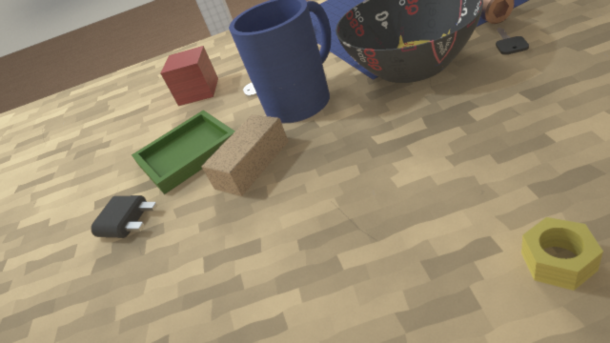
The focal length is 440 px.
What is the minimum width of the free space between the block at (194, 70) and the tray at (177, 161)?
about 4.8 centimetres
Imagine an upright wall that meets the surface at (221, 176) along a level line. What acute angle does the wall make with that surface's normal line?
about 89°
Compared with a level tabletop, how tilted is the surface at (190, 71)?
about 90°
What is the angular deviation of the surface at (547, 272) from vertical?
about 0°
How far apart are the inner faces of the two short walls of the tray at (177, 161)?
about 7.4 centimetres
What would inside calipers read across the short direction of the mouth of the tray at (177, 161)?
about 5.9 centimetres
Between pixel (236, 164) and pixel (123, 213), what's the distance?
about 10.4 centimetres
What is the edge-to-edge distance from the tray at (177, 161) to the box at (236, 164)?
about 1.7 centimetres
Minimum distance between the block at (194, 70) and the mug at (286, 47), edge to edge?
about 8.0 centimetres
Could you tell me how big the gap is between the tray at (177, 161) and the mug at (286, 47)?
about 3.8 centimetres
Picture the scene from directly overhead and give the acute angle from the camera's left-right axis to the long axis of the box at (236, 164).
about 58°
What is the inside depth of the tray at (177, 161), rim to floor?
about 0.8 centimetres
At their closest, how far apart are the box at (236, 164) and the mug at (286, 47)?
about 2.2 centimetres
